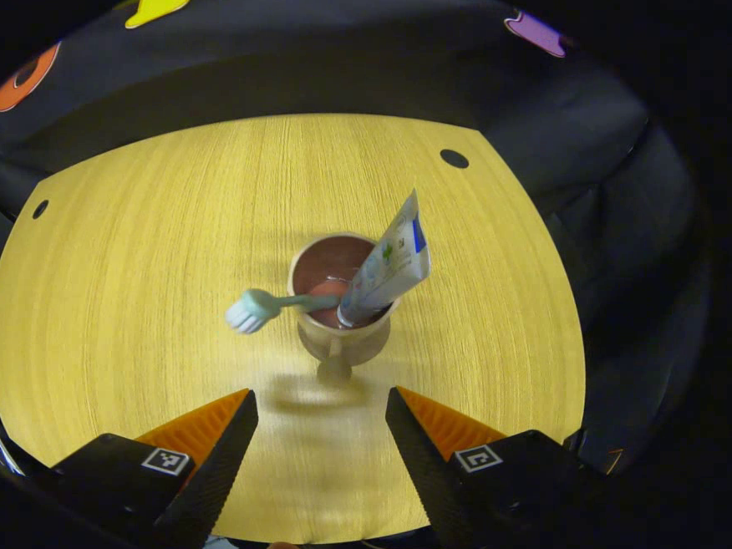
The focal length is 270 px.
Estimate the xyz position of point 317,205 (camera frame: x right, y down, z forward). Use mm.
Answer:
(-58, -97, 314)

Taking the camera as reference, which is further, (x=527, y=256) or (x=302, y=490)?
(x=527, y=256)

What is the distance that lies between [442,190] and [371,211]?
0.408 feet

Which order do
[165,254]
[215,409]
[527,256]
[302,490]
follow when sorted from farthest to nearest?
1. [527,256]
2. [165,254]
3. [302,490]
4. [215,409]

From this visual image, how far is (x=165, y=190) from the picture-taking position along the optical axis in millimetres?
292

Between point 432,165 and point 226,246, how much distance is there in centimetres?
32.9

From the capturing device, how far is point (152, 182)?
0.966 feet

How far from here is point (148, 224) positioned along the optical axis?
26.6 cm

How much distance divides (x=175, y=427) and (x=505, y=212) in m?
0.466

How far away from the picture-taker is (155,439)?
6.2 cm

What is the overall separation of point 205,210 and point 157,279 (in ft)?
0.386

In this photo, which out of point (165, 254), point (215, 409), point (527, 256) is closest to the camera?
point (215, 409)

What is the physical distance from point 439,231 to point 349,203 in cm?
12.2

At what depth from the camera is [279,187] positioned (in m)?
0.318

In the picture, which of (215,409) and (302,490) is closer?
(215,409)

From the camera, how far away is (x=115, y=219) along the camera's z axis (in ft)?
0.846

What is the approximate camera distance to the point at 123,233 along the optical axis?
25.2cm

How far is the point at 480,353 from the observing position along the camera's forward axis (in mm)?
286

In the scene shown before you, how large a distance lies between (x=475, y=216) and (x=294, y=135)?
1.021ft

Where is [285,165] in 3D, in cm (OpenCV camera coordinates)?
(-10.7, -17.8, 33.7)

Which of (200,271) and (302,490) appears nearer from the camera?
(302,490)

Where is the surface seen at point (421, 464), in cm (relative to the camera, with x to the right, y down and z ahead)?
(2.8, 9.0, 8.6)

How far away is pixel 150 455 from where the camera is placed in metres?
0.048
